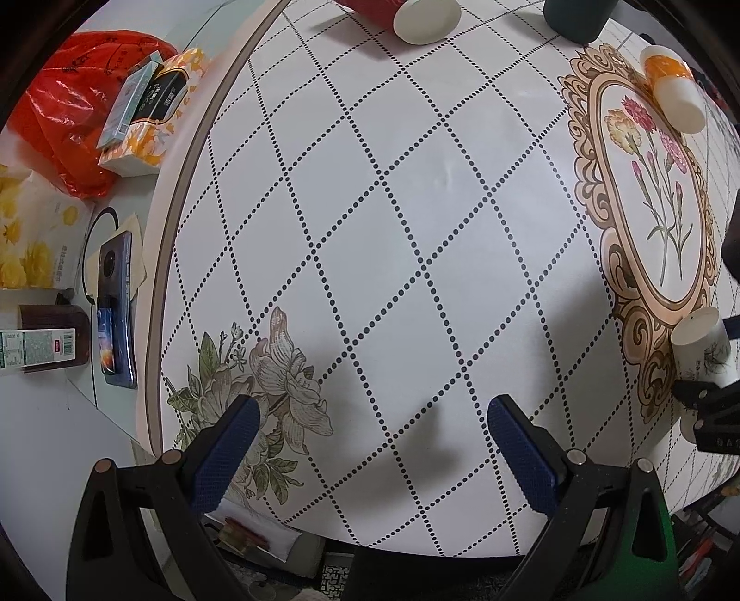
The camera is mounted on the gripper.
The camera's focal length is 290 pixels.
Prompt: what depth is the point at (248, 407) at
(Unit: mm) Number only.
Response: 99

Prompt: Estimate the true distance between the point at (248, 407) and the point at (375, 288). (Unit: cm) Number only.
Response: 9.8

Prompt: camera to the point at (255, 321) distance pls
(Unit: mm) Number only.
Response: 178

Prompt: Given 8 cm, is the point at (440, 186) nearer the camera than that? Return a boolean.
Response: False

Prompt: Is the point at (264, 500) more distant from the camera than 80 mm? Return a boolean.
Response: True

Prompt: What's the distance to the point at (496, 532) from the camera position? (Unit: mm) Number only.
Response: 150

